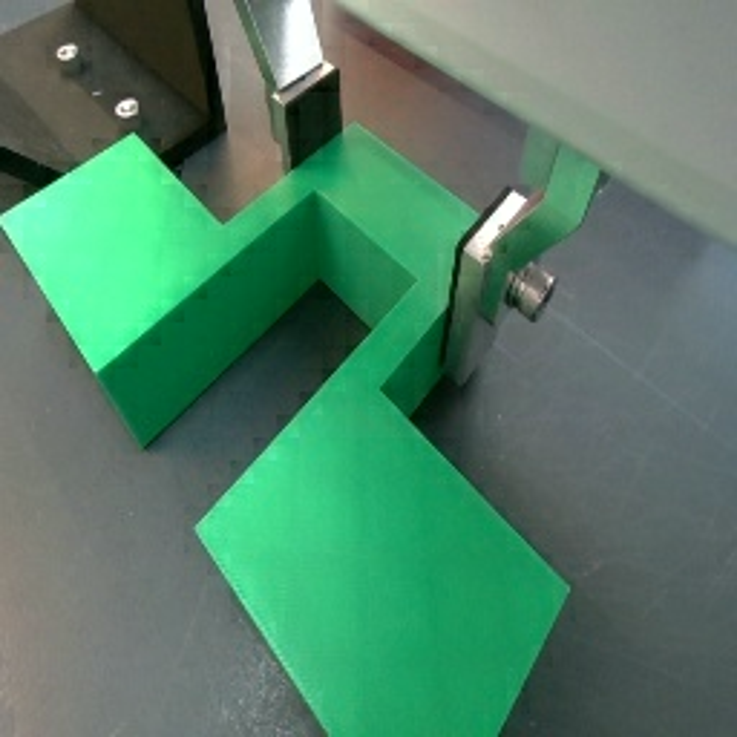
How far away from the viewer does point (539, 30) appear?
0.064 m

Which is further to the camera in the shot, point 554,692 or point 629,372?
point 629,372

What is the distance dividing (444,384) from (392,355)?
0.104 ft

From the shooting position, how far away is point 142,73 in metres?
0.206

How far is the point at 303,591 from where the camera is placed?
0.299 feet

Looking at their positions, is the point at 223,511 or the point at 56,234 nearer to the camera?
the point at 223,511

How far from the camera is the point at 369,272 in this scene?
14.6 centimetres

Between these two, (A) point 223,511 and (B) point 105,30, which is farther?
(B) point 105,30

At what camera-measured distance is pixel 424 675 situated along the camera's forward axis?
85 millimetres

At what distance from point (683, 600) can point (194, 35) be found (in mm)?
211

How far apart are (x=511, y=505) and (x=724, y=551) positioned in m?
0.057

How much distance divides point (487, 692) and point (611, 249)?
0.453ft

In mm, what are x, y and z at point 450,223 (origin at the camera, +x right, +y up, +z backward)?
(28, 34, -140)

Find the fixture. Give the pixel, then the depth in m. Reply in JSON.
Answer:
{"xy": [87, 90], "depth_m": 0.200}

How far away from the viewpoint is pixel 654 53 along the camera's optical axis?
0.184ft

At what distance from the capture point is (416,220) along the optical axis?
0.459 feet

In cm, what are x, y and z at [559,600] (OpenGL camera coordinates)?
(4.0, -3.5, -9.0)

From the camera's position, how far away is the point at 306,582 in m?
0.092
